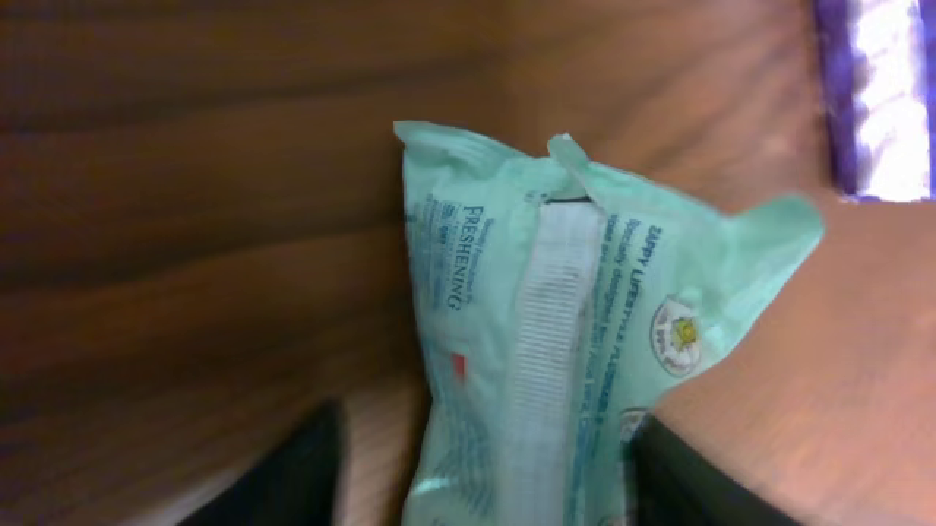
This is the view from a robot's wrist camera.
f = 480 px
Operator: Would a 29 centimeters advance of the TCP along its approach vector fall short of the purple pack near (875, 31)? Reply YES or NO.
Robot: NO.
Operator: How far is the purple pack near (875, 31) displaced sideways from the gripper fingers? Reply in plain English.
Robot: Measured left/right from the fingertips, the purple pack near (875, 31) sits 0.186 meters to the right.
